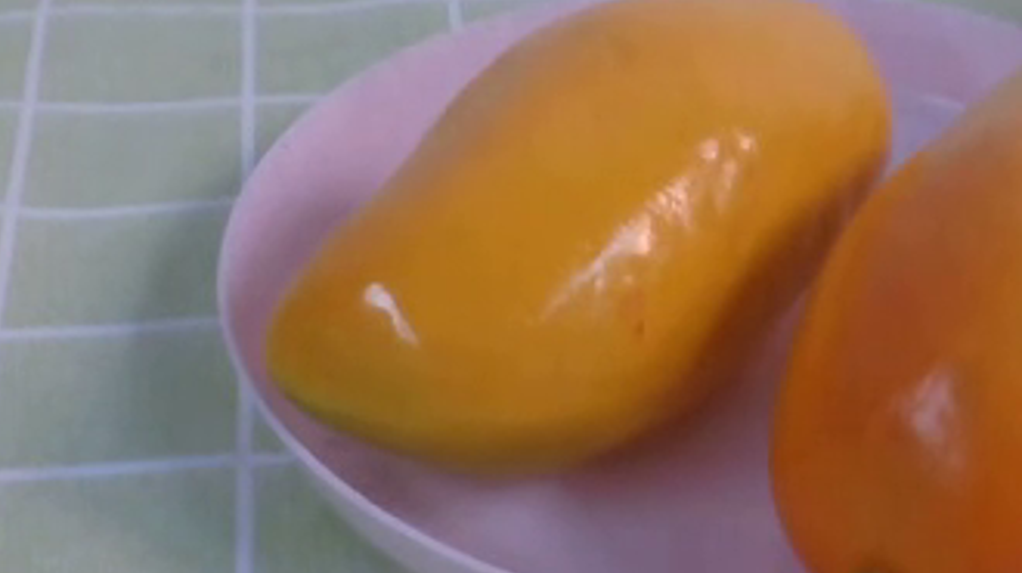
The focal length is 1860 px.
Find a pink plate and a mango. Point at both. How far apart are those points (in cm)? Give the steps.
Pink plate: pixel (651, 555), depth ≈ 29.0 cm
Mango: pixel (624, 202), depth ≈ 27.7 cm
Offset across the image ≈ 5.3 cm
Depth offset = 29.0 - 27.7 = 1.3 cm
Distance = √(offset across the image² + depth offset²) = √(5.3² + 1.3²) = 5.5 cm
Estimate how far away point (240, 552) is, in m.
0.297
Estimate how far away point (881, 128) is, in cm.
31.3
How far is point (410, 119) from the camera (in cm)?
36.5
